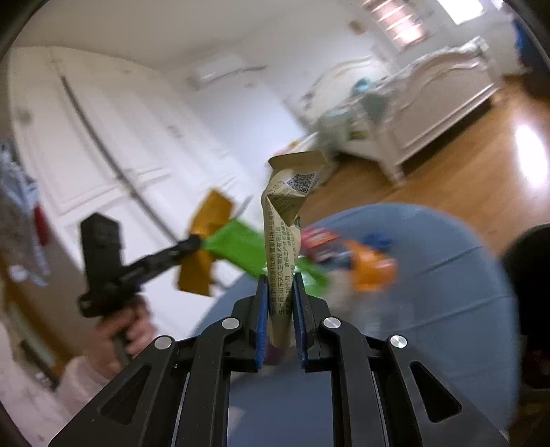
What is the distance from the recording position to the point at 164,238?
2.862ft

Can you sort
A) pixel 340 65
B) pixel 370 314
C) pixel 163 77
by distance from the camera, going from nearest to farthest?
pixel 370 314 < pixel 163 77 < pixel 340 65

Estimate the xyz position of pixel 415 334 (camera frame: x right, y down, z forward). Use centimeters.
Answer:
(13.5, 10.5, 15.5)

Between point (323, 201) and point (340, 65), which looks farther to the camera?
point (340, 65)

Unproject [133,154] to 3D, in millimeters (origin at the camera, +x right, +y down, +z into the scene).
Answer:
(-759, -374, 932)

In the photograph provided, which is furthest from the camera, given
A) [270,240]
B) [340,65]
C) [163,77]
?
[340,65]

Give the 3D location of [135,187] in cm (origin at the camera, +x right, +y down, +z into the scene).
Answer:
(-64.9, -17.0, 84.1)

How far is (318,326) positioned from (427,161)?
6.179ft

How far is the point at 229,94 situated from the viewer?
8.840 feet

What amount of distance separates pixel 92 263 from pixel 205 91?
3.13 m

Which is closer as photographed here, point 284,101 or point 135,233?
point 135,233

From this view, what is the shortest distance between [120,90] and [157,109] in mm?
416

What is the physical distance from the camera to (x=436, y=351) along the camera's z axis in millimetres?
123

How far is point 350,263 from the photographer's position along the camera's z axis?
0.812ft

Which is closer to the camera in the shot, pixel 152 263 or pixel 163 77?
pixel 152 263

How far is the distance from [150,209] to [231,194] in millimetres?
936

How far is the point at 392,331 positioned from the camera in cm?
17.8

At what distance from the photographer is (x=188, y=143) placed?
164.0cm

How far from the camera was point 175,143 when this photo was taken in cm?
143.6

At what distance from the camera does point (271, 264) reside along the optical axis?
0.11 metres

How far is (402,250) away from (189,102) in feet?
10.10

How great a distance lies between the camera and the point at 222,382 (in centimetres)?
5.4

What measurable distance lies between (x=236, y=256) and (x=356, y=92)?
11.379 feet
